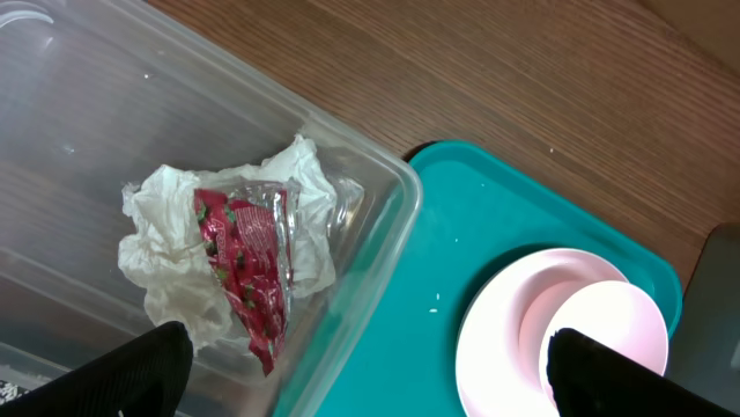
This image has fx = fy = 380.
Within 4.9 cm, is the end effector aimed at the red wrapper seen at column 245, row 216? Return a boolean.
false
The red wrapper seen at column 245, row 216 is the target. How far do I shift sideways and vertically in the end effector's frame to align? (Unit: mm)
79 mm left, 35 mm down
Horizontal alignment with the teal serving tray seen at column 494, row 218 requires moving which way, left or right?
right
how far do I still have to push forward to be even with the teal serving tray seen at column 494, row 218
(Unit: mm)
around 222 mm
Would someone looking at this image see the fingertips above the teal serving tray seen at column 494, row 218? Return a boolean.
false
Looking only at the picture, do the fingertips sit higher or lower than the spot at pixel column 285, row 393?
higher
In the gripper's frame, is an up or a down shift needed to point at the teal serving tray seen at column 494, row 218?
down
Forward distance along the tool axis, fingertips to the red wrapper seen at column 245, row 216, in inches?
around 5.5 in
